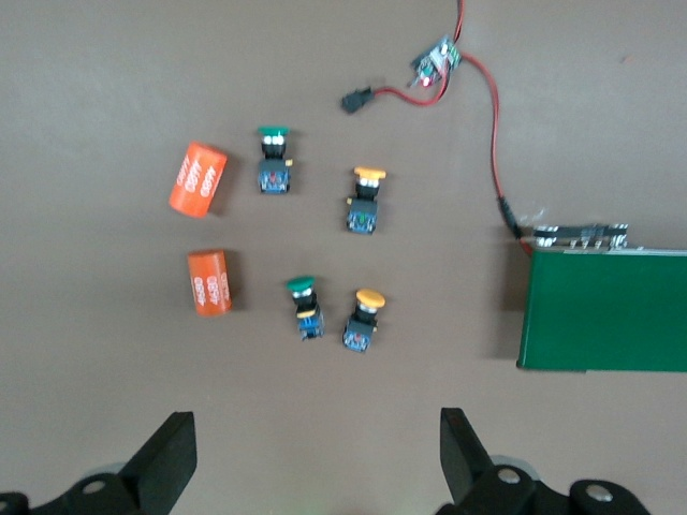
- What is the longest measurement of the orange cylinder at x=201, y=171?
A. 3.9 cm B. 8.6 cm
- B
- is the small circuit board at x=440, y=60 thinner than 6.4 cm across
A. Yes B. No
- A
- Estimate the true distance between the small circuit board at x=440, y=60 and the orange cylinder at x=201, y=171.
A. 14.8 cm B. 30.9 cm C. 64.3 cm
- B
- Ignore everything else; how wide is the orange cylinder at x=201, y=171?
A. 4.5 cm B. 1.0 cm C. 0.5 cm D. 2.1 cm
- A
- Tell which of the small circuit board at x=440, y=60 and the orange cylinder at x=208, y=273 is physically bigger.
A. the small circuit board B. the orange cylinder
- B
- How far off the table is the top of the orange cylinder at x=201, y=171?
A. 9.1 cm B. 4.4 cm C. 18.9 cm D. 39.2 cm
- B
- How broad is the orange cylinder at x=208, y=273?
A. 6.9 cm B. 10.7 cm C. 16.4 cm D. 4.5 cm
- D
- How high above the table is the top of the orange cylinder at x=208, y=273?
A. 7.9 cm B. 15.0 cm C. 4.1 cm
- C
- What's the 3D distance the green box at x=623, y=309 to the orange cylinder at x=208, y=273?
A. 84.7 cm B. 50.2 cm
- B
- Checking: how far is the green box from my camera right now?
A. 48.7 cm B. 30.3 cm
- A
